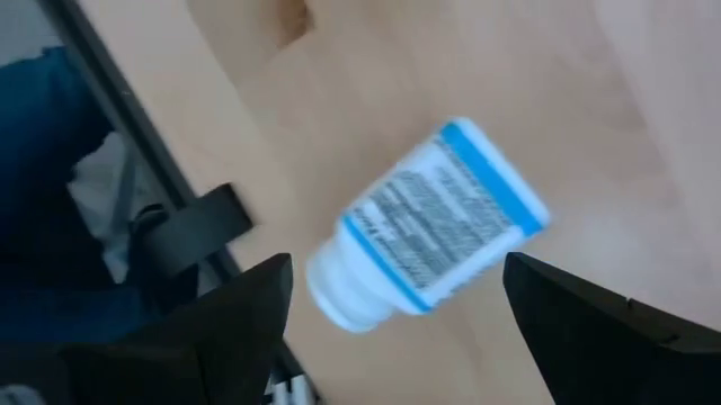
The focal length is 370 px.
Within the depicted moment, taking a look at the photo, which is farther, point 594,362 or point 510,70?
point 510,70

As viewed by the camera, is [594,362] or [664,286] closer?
[594,362]

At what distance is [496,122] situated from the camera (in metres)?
0.151

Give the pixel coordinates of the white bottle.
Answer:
(428, 225)

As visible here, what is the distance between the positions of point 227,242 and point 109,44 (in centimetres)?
10.8

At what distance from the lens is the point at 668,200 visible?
147 mm

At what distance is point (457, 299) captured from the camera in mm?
170

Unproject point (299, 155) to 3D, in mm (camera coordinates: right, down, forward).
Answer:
(-29, -22, 167)

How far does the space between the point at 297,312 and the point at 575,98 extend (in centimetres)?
15.7

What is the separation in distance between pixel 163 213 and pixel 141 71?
0.068 metres

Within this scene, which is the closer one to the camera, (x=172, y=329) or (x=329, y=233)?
(x=172, y=329)

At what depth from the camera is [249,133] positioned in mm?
168

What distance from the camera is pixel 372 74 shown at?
0.154 metres

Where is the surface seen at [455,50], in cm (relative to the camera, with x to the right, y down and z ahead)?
(3.8, -6.3, 14.7)

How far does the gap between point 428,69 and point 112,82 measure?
0.150 metres

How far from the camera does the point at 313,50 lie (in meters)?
0.156

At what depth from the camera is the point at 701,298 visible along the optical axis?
0.153 m

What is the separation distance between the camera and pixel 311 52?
6.14 inches
